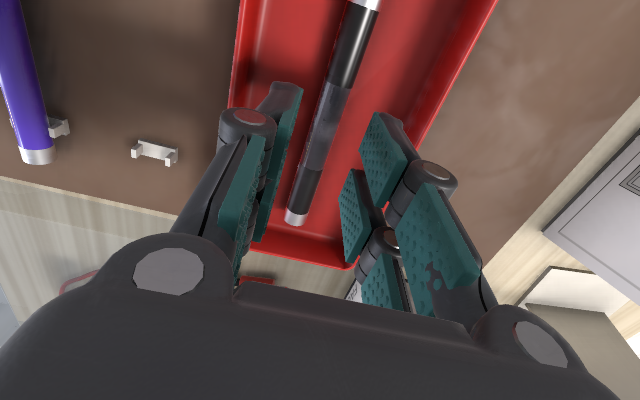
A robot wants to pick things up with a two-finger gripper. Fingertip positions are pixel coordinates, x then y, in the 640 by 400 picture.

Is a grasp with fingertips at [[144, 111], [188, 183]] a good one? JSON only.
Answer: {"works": true}

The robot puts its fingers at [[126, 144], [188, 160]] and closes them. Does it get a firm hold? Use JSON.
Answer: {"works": true}

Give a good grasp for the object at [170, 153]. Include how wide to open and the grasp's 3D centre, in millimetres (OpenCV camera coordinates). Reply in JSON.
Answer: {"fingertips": [[111, 129], [201, 170]], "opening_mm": 56, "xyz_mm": [-103, -31, 189]}

